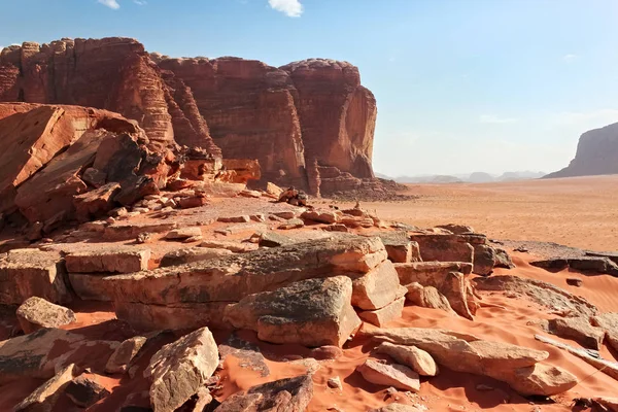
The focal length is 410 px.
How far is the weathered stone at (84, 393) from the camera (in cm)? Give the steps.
Opposite edges: (72, 379), (96, 402)
Actual size: about 25.9 cm
Size in the image = sqrt((96 - 72)^2 + (402 - 379)^2) = 33 px
Depth = focal length * actual size / size in the image = 410 * 25.9 / 33 = 321.8 cm
